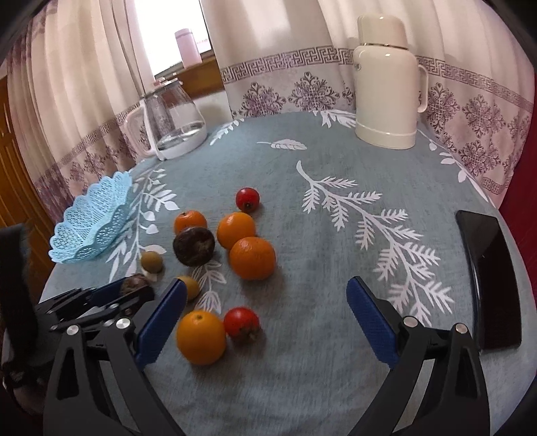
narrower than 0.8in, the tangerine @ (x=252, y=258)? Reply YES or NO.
NO
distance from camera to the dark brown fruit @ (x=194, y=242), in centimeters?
approximately 18.9cm
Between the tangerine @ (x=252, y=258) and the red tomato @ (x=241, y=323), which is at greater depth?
the tangerine
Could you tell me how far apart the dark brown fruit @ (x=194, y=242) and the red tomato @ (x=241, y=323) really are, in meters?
approximately 0.092m
